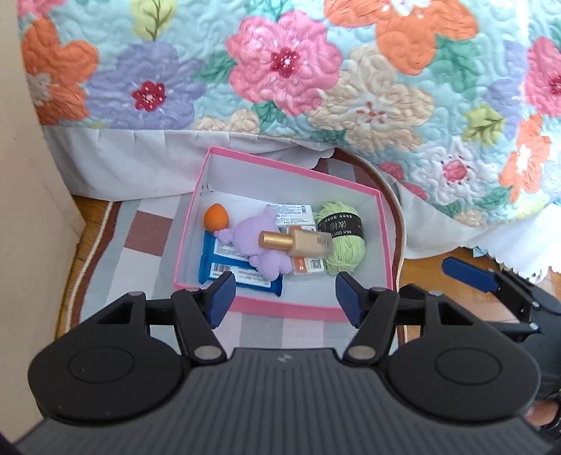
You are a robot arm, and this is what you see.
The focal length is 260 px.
distance from camera to the checked rug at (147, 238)?
1. 70.6 centimetres 2. 36.7 centimetres 3. 19.0 centimetres 4. 9.9 centimetres

2

What's the z-distance of the purple plush from the camera?
1. 8.0 centimetres 2. 36.9 centimetres 3. 17.2 centimetres 4. 79.3 centimetres

2

The floral quilt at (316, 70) and the gold-capped foundation bottle: which of them is farther from the lens?
1. the gold-capped foundation bottle 2. the floral quilt

1

The floral quilt is how far from the orange sponge at (216, 217)?
1. 24.8 centimetres 2. 12.5 centimetres

1

Quick check: width of the orange sponge?
1. 4.0 centimetres 2. 7.6 centimetres 3. 2.1 centimetres

1

